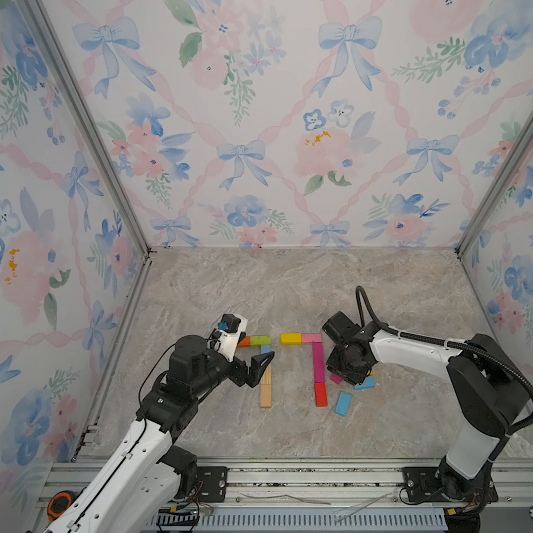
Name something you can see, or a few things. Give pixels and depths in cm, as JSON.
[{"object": "green block", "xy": [256, 341], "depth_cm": 98.3}, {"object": "yellow block", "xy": [286, 339], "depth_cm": 98.9}, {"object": "pink block", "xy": [307, 339], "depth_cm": 99.1}, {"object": "red block", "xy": [321, 398], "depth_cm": 88.6}, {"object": "blue block", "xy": [342, 407], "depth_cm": 86.6}]
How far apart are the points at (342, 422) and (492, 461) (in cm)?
34.4
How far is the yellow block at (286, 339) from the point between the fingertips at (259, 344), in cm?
23.3
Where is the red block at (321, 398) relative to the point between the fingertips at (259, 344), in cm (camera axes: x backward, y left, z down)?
-12.0, -15.8, 16.5
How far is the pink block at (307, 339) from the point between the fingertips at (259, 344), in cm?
25.9
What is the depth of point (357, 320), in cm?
104.6
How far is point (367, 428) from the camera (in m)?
0.843
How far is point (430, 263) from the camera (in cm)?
120.0
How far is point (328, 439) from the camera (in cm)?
82.4
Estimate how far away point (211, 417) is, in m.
0.856
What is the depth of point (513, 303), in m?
1.008
